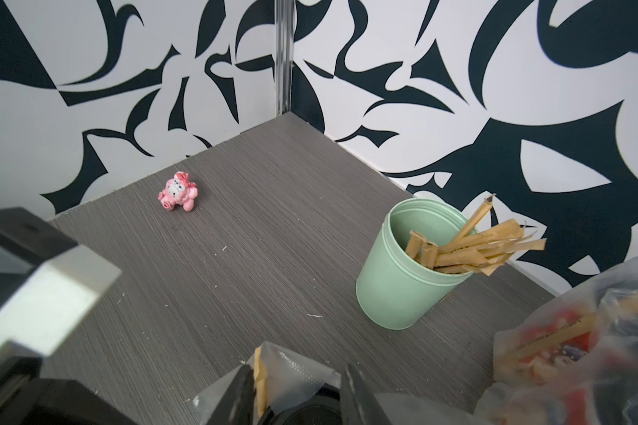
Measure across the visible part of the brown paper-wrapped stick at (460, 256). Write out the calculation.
Actual span ≈ 4.2 cm
Edges: (436, 258), (483, 255)
Span in the image = sqrt((483 - 436)^2 + (258 - 255)^2) = 47 px
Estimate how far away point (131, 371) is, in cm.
32.4
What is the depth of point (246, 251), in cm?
43.6
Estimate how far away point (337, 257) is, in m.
0.440
